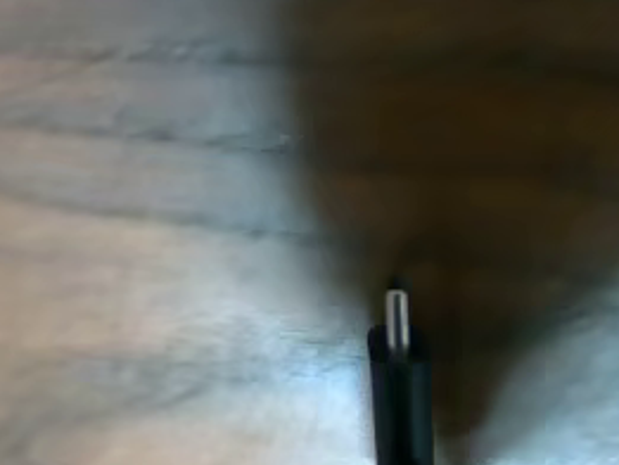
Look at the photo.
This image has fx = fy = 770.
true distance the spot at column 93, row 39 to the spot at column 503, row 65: 4 cm
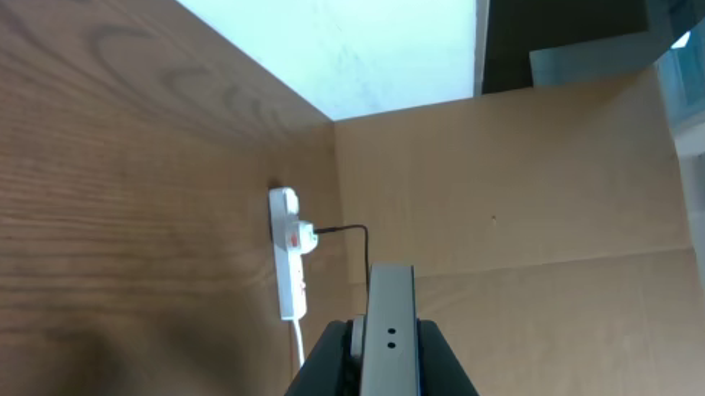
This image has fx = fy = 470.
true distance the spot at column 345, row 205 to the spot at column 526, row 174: 44 cm
